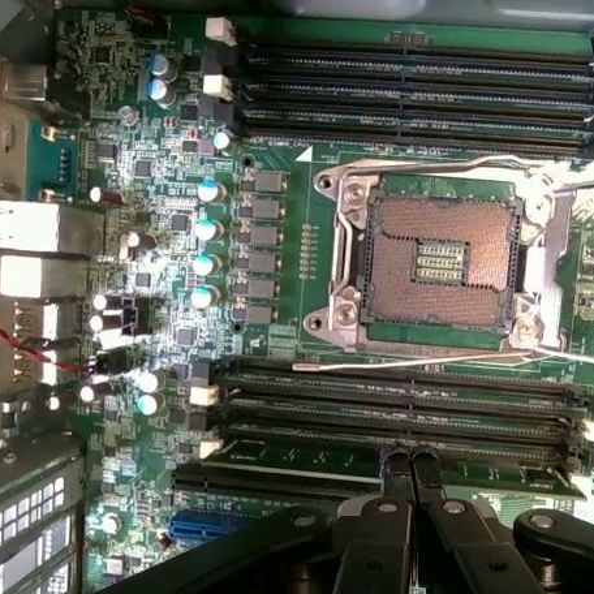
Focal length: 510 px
### Quick check: width of the CPU socket?
[1] 2.7 cm [2] 0.6 cm [3] 1.2 cm [4] 6.0 cm
[4]

### Find the distance between the ram and the camera.
[1] 11.9 cm [2] 19.4 cm [3] 7.3 cm [4] 31.6 cm
[2]

